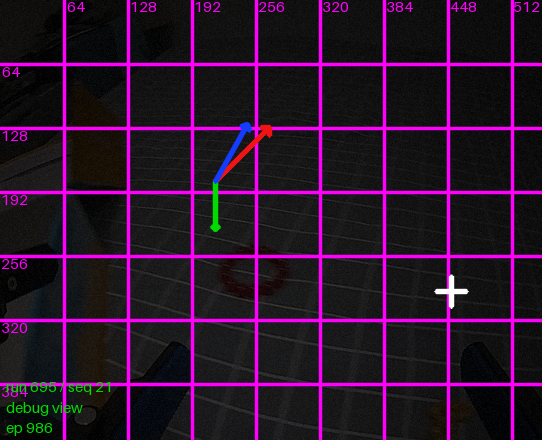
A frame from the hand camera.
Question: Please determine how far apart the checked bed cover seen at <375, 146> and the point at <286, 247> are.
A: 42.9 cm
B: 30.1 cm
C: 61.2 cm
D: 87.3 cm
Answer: B

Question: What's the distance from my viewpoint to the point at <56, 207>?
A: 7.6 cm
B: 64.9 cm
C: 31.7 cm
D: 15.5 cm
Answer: C

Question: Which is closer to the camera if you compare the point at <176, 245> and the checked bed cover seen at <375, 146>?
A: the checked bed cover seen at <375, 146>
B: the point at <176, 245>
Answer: B

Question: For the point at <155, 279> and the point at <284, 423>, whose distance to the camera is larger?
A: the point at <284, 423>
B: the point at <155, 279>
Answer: B

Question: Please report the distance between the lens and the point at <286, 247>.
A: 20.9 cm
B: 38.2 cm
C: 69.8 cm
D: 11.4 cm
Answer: B

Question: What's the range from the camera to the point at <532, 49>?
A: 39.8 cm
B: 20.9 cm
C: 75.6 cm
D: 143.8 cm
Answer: C

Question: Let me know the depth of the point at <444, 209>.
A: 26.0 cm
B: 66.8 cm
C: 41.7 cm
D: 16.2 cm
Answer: C

